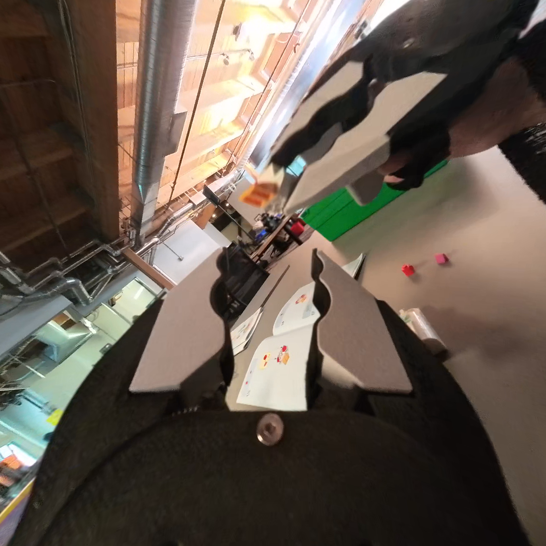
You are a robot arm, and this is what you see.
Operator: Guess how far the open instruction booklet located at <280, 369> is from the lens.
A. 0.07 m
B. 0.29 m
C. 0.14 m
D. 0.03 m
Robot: B. 0.29 m
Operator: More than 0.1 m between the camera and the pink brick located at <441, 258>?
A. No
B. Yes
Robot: B. Yes
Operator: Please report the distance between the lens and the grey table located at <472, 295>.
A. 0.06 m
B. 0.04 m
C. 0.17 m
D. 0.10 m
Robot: C. 0.17 m
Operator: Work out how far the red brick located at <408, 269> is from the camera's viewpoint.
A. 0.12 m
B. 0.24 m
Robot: B. 0.24 m
